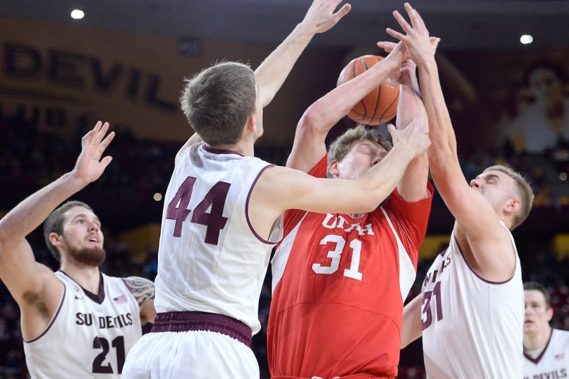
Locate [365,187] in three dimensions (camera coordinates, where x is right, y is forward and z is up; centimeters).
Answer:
(33, 300, 1)

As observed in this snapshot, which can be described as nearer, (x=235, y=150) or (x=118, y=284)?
(x=235, y=150)

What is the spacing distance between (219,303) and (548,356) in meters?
4.36

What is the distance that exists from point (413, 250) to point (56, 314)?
237 centimetres

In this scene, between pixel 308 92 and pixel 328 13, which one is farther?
pixel 308 92

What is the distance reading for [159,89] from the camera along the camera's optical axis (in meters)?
22.7

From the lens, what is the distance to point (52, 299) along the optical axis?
473cm

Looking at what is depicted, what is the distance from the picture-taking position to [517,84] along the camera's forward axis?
24786 millimetres

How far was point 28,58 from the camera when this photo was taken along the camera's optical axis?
21.2 meters

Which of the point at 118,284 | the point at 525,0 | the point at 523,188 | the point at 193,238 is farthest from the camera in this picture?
the point at 525,0

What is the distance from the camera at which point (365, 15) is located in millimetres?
20064

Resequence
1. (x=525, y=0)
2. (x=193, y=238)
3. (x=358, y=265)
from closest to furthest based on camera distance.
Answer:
1. (x=193, y=238)
2. (x=358, y=265)
3. (x=525, y=0)

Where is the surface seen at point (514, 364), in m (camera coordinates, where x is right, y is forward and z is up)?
(1.18, 3.74, -0.89)

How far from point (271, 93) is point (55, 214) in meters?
2.24

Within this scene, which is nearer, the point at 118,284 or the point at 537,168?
the point at 118,284

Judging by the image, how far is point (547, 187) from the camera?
23.0 meters

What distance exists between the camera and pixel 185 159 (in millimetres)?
3219

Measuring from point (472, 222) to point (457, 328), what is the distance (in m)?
0.57

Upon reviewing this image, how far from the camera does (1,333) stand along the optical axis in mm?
13579

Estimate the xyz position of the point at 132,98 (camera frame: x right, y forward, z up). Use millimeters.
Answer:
(-4594, 22493, 2746)

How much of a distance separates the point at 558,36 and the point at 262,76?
21226 millimetres

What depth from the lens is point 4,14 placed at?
20.2m

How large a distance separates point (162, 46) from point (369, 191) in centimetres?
2042
